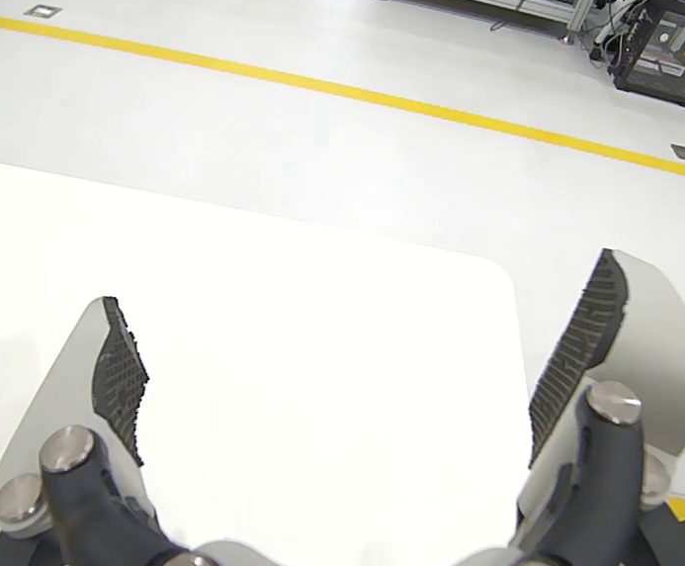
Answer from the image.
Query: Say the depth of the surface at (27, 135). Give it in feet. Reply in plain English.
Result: Roughly 5.1 ft.
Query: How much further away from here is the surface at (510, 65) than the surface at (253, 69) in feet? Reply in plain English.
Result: Roughly 1.1 ft farther from the camera.
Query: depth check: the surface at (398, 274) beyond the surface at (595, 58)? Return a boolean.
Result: False
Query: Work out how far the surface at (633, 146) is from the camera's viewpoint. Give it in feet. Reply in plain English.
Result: That's 6.3 ft.
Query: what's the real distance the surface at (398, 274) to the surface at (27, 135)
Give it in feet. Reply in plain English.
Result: Close to 5.3 ft.
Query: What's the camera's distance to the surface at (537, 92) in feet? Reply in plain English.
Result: The surface at (537, 92) sits about 7.0 ft away.
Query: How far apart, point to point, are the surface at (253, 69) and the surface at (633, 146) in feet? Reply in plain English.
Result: approx 5.4 ft
